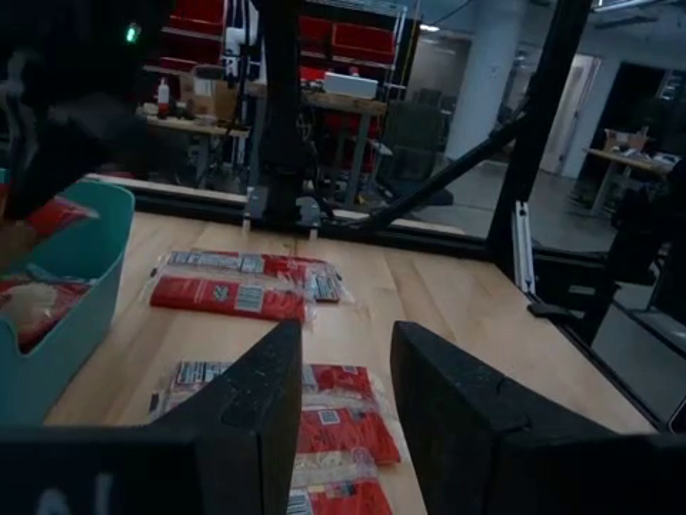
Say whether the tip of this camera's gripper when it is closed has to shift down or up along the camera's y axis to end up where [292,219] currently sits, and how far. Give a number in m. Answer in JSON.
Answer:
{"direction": "up", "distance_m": 0.083}

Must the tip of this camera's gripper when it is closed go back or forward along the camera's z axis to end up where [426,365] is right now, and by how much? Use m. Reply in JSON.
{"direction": "back", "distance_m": 0.028}

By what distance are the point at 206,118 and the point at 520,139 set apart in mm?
2472

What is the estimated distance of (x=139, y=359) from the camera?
1.242 ft

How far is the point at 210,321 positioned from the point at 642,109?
5738 millimetres

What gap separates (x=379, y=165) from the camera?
3532 mm

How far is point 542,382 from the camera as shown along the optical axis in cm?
48.1

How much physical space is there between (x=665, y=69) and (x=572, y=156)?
115.2 cm

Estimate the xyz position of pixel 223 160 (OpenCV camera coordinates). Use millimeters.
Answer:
(-811, -651, 3085)

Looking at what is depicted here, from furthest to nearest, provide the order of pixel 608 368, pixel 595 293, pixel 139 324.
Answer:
pixel 595 293 → pixel 608 368 → pixel 139 324

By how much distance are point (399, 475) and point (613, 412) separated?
0.824 ft

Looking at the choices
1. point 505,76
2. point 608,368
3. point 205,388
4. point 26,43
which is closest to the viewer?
point 205,388

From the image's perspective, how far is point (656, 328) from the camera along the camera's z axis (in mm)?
2669

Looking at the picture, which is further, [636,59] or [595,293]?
[636,59]

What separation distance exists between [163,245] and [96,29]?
40.2 cm

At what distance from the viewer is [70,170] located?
0.286 metres

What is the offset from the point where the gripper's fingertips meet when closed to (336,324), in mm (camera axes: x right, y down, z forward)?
(-10, 53, 399)

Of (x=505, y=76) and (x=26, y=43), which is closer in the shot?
(x=26, y=43)

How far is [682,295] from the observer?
8.771 feet

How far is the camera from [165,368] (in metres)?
0.375

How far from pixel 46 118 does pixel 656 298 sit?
10.791ft

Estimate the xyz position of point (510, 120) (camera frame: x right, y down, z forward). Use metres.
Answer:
(0.265, -0.216, 0.754)

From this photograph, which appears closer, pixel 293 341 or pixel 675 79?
pixel 293 341

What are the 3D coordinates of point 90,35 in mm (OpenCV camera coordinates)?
(-142, -125, 250)

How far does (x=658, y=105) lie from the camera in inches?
189.83

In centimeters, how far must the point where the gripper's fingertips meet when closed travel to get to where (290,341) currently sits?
2.2

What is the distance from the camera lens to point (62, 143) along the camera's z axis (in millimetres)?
271
